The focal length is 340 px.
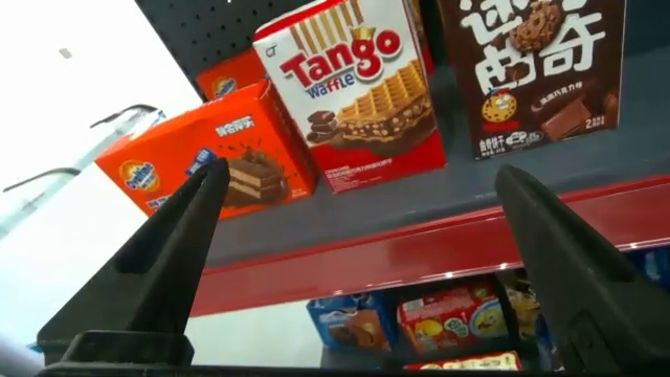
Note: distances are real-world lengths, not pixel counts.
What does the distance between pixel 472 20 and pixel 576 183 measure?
0.386 feet

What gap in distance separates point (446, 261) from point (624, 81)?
198mm

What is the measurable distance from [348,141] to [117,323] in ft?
0.698

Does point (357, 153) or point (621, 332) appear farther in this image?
point (357, 153)

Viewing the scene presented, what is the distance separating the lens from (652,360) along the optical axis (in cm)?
6.2

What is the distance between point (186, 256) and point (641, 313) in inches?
4.04

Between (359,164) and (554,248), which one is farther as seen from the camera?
(359,164)

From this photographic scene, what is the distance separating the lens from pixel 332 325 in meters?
0.634

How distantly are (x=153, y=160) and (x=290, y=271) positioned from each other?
0.160 meters

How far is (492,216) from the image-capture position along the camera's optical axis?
0.220m

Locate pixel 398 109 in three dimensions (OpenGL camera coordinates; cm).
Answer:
(4.4, 5.8, -24.0)

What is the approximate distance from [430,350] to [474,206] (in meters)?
0.455

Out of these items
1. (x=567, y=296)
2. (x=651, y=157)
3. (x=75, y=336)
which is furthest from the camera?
(x=651, y=157)

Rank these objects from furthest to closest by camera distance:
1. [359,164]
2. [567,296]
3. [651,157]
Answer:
1. [359,164]
2. [651,157]
3. [567,296]

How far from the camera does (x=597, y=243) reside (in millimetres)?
81

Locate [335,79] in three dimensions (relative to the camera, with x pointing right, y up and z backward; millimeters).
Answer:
(0, 77, -232)

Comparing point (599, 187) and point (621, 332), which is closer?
point (621, 332)

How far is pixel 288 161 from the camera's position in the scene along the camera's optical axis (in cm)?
29.0

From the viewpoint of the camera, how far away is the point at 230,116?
0.883 ft

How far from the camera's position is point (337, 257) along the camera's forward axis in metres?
0.255

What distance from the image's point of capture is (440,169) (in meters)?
0.265

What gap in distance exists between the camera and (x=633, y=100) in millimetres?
240

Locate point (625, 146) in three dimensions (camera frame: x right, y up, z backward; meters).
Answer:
(0.181, 0.029, -0.213)
